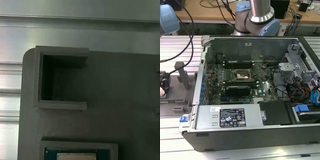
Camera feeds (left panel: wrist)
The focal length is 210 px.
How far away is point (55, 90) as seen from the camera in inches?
6.47

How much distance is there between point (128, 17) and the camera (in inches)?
7.25

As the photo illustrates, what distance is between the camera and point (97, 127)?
16.4 cm

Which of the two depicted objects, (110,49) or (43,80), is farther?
(110,49)

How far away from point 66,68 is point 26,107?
45 millimetres

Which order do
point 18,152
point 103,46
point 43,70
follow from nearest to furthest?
point 43,70, point 18,152, point 103,46

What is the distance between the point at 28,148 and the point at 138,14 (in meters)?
0.14

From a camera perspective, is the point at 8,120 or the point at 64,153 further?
the point at 8,120

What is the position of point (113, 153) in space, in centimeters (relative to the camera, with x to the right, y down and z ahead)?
(2.4, 5.3, 15.0)

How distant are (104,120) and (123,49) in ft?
0.20

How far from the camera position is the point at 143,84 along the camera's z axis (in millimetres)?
171

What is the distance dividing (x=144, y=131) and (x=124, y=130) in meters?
0.02

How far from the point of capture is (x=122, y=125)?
0.17 meters

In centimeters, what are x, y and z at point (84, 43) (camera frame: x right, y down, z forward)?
(0.4, -3.0, 17.7)

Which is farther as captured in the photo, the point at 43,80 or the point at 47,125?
the point at 47,125

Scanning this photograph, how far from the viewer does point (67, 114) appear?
16.3 cm

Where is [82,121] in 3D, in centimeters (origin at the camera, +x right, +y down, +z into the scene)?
(0.2, 3.3, 16.3)

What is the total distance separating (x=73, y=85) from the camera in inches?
6.55

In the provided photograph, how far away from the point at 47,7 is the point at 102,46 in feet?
0.18

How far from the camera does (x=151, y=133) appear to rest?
16.7 cm

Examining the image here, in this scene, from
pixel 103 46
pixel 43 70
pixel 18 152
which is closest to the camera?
pixel 43 70

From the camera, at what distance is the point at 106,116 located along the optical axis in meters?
0.17
